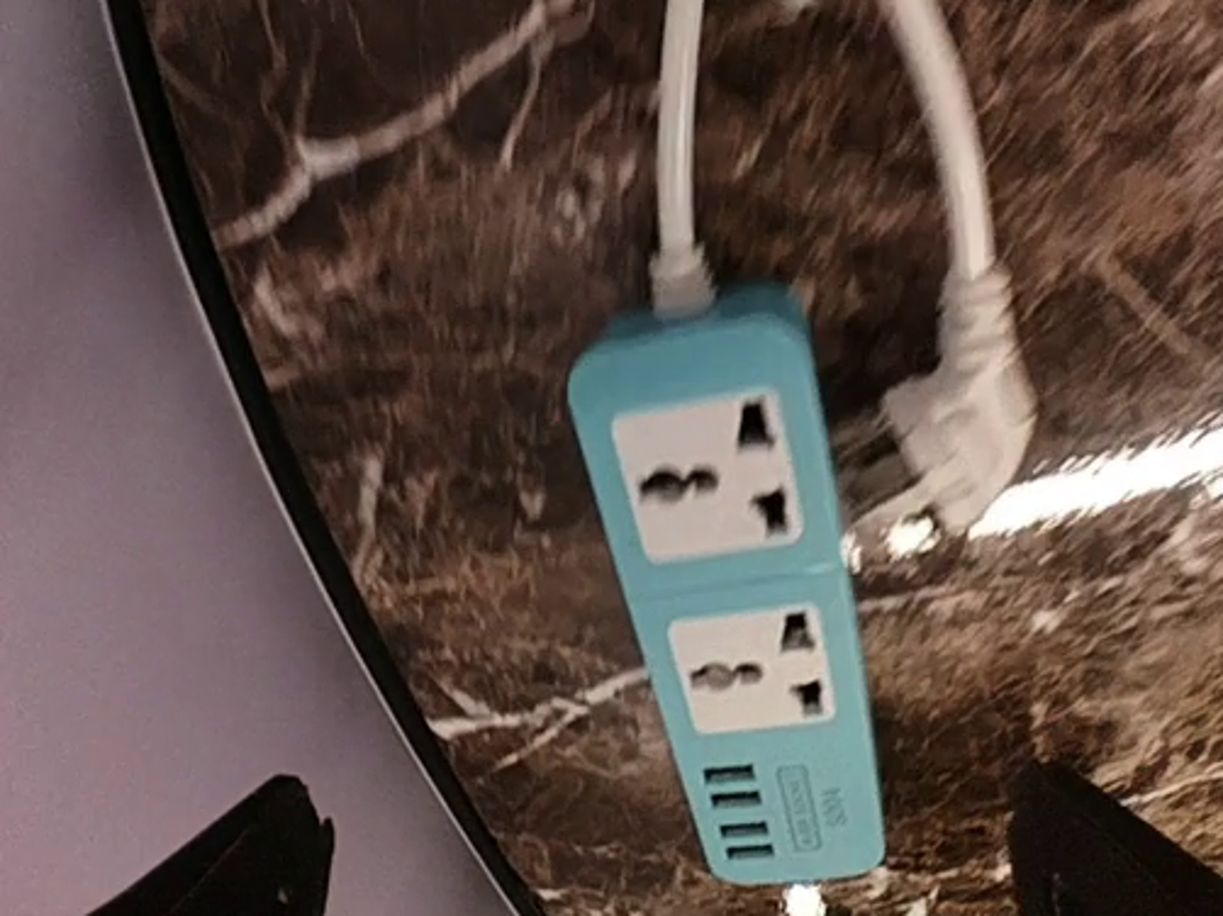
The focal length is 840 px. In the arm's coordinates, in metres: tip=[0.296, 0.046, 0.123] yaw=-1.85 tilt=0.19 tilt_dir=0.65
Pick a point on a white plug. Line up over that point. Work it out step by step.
White plug: at (956, 437)
Where the gripper would land: (728, 525)
Error right in the image ≈ 0.045 m
Error up in the image ≈ 0.020 m
Image right, in the arm's axes = (cos(yaw), sin(yaw)) = (cos(-1.85), sin(-1.85)) = (-0.276, -0.961)
Image up, in the arm's axes = (-sin(yaw), cos(yaw)) = (0.961, -0.276)
Move = error right × image right + error up × image up = 0.045 × (-0.276, -0.961) + 0.020 × (0.961, -0.276) = (0.007, -0.049) m
New position = tip + move = (0.296, 0.046) + (0.007, -0.049) = (0.303, -0.003) m
Distance to move = √(0.007² + (-0.049)²) = 0.049 m
Lined up before moving (within 0.02 m)? 0.049 ≥ 0.02, so no
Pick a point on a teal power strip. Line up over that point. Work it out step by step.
Teal power strip: at (727, 578)
Where the gripper would land: (728, 525)
Error right in the image ≈ -0.001 m
Error up in the image ≈ -0.013 m
Image right, in the arm's axes = (cos(yaw), sin(yaw)) = (cos(-1.85), sin(-1.85)) = (-0.276, -0.961)
Image up, in the arm's axes = (-sin(yaw), cos(yaw)) = (0.961, -0.276)
Move = error right × image right + error up × image up = -0.001 × (-0.276, -0.961) + (-0.013) × (0.961, -0.276) = (-0.012, 0.005) m
New position = tip + move = (0.296, 0.046) + (-0.012, 0.005) = (0.284, 0.051) m
Distance to move = √((-0.012)² + 0.005²) = 0.013 m
Lined up before moving (within 0.02 m)? 0.013 < 0.02, so yes
